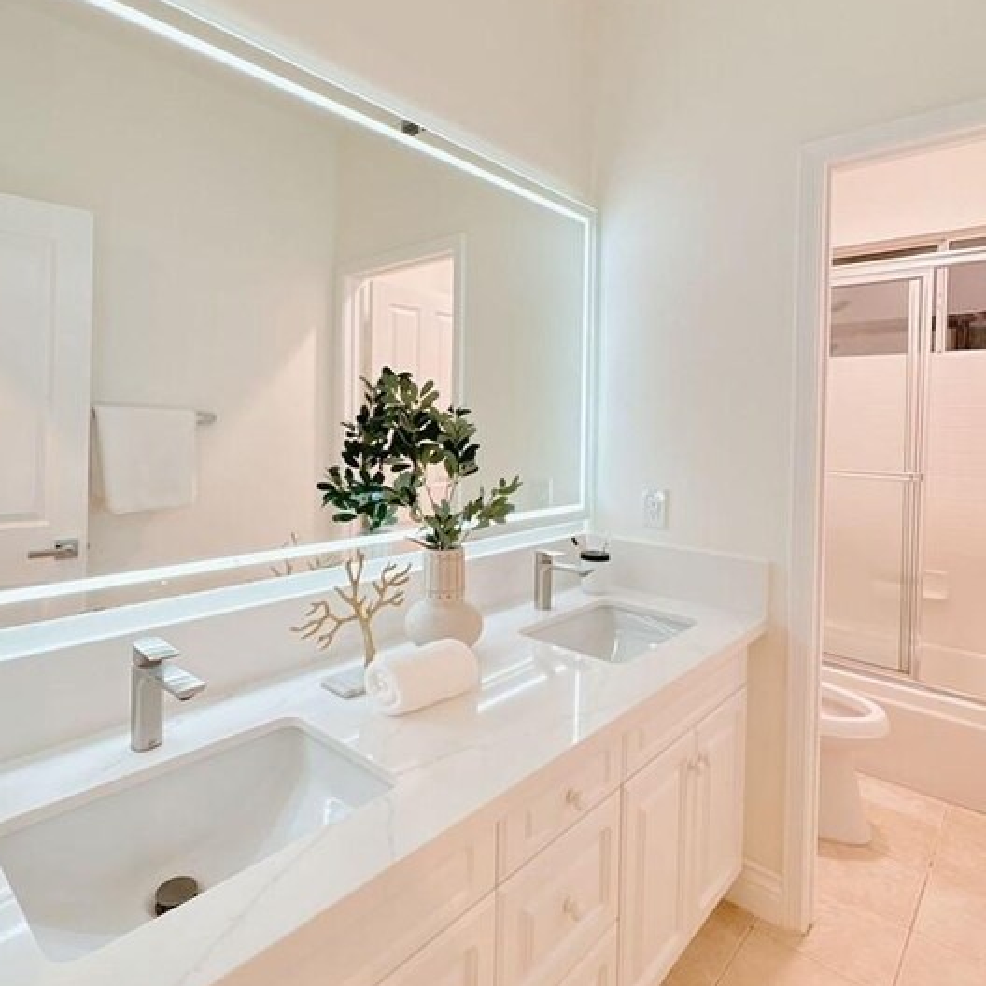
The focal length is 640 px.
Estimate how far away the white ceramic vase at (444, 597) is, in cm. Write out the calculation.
Endpoints: (461, 547), (461, 643)
Real size ≈ 20.4 cm
Size in the image = 643 - 547 = 96 px
Distance = focal length * real size / size in the image = 640 * 20.4 / 96 = 136.0 cm
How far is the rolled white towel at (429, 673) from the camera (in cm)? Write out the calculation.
Endpoints: (365, 692), (476, 657)
Real size ≈ 20.7 cm
Size in the image = sqrt((476 - 365)^2 + (692 - 657)^2) = 116 px
Distance = focal length * real size / size in the image = 640 * 20.7 / 116 = 114.2 cm
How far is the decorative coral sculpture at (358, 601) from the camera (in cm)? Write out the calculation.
Endpoints: (364, 553), (316, 647)
Real size ≈ 22.5 cm
Size in the image = sqrt((364 - 316)^2 + (647 - 553)^2) = 106 px
Distance = focal length * real size / size in the image = 640 * 22.5 / 106 = 135.8 cm
